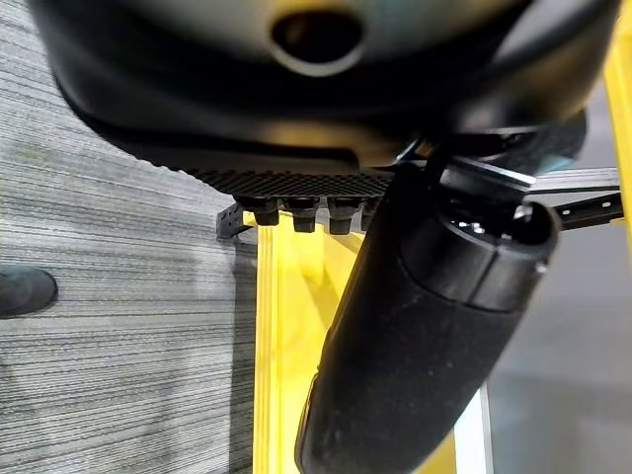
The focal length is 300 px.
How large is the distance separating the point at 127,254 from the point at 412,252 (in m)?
0.524

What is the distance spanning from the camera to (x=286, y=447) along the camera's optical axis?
1.269 ft

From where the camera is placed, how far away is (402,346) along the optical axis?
0.070 metres

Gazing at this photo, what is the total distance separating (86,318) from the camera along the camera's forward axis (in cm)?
42.4

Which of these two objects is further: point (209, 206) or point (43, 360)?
point (209, 206)

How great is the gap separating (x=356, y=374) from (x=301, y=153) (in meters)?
0.054

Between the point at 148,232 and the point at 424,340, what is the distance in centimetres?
52.8

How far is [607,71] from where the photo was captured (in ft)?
0.559

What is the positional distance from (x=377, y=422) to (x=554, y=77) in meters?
0.085

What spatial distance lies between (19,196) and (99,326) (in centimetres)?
20.4

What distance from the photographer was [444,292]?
6.1 cm

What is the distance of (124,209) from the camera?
47.1 centimetres

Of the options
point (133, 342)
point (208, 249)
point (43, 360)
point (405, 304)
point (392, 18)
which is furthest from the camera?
point (208, 249)

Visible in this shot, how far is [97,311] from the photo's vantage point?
1.421 feet

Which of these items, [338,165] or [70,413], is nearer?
[338,165]

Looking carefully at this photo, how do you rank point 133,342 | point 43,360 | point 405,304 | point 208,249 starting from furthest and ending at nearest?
point 208,249
point 133,342
point 43,360
point 405,304

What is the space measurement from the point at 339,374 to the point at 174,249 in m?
0.507

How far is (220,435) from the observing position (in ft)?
1.688

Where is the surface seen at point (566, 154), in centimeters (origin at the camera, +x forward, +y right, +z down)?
(5.8, 4.6, -1.9)

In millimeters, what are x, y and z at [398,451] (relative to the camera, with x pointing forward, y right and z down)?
(84, 19, 57)

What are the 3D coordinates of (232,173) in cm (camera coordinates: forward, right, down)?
(7.5, -2.4, -1.9)

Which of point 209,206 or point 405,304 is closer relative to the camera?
point 405,304

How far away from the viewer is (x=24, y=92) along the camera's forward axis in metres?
0.410
